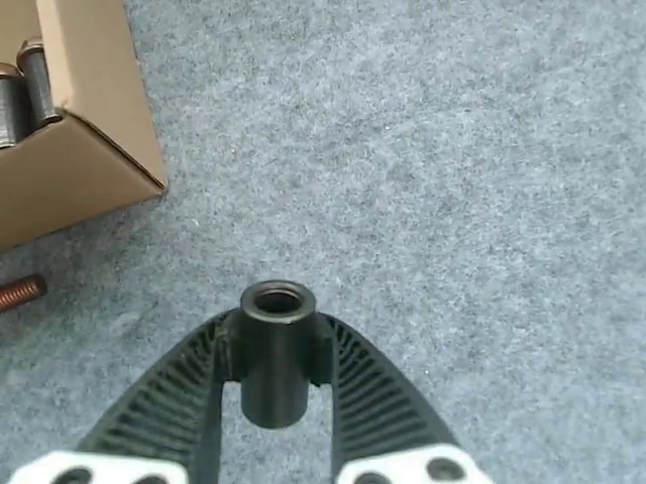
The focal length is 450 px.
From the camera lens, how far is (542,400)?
149 millimetres

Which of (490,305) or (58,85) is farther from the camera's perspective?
(490,305)

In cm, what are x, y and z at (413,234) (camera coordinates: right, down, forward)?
(3.0, -0.3, 16.6)

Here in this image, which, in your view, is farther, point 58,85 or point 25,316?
point 25,316

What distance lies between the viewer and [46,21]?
0.13 meters

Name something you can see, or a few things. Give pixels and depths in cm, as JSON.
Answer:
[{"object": "black sleeve", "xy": [275, 388], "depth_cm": 11.6}]

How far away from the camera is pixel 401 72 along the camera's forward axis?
18.2cm

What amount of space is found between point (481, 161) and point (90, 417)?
17.0cm

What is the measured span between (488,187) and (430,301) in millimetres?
48

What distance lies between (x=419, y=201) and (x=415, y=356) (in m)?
0.06

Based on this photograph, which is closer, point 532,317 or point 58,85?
point 58,85

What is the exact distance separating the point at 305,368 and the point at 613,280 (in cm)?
11.1

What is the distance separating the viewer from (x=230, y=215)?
0.576ft

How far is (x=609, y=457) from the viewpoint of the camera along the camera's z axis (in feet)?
0.47

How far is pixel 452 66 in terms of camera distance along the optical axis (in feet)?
0.59

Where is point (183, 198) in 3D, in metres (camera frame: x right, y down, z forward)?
(-0.058, -0.017, 0.180)

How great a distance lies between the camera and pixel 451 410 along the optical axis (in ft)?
0.50

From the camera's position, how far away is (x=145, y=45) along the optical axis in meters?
0.20
